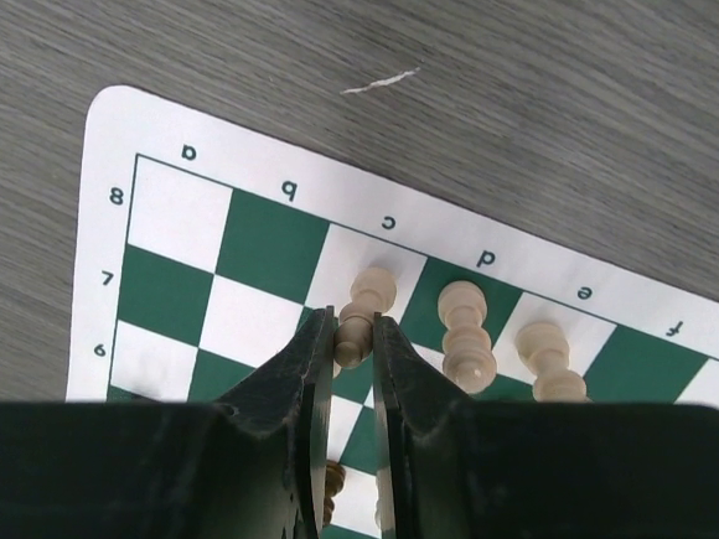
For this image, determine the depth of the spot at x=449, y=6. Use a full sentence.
Measured from the camera, the spot at x=449, y=6 is 14.3 cm away.
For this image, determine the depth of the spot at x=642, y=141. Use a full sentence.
Measured from the camera, the spot at x=642, y=141 is 15.1 cm away.
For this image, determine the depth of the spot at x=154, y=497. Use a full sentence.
Measured from the camera, the spot at x=154, y=497 is 3.1 cm away.
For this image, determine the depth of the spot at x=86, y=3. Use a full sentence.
Measured from the camera, the spot at x=86, y=3 is 15.5 cm away.
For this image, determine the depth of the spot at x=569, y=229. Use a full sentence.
Measured from the camera, the spot at x=569, y=229 is 16.5 cm away.
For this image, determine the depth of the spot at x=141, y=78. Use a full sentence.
Measured from the camera, the spot at x=141, y=78 is 16.2 cm away.
